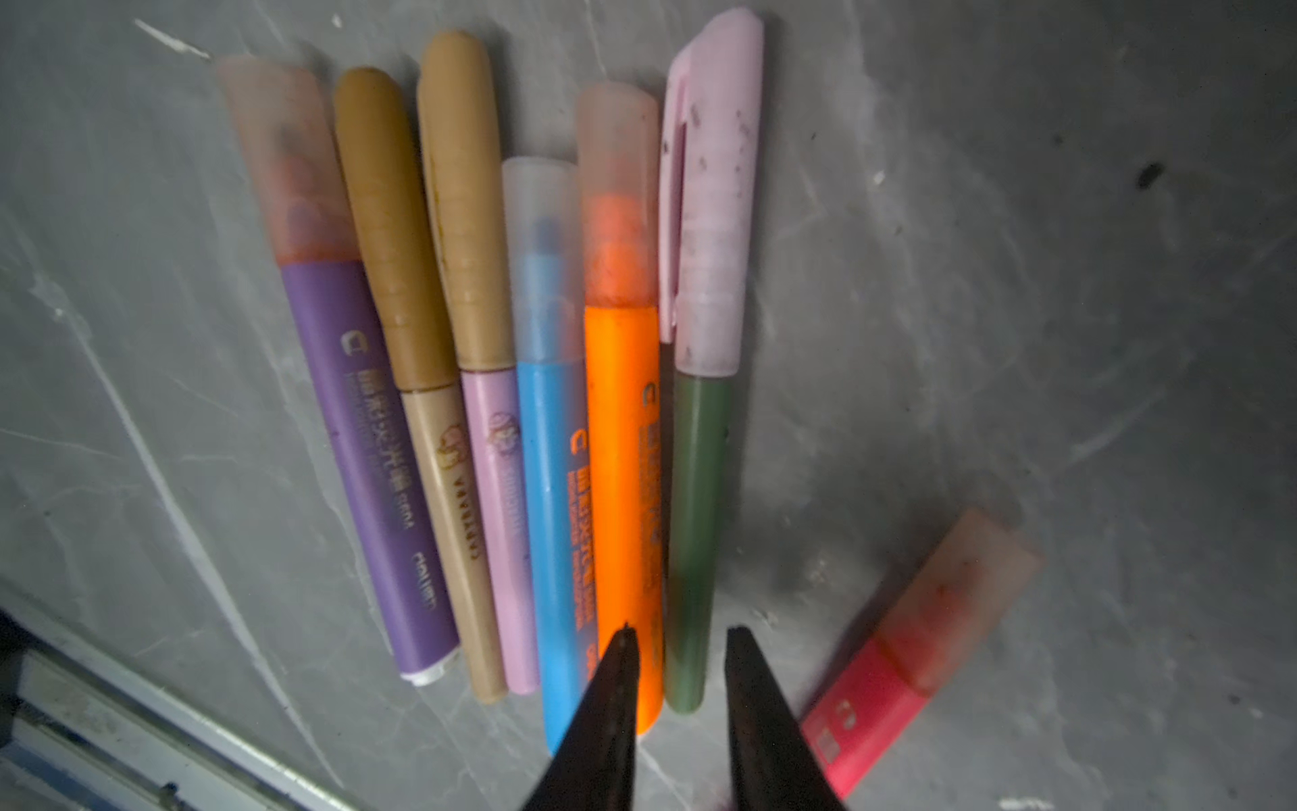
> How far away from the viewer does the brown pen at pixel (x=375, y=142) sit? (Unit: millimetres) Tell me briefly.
Looks like 88 mm.
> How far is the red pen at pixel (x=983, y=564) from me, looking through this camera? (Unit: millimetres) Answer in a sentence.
The camera is 91 mm from the red pen at pixel (x=983, y=564).
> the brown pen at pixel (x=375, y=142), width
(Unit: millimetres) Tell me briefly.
Around 12 mm, I'd say.
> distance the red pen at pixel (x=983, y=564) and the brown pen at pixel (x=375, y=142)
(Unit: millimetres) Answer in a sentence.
I'd say 142 mm.
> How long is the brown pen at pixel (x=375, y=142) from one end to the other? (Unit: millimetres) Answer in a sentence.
I'd say 137 mm.
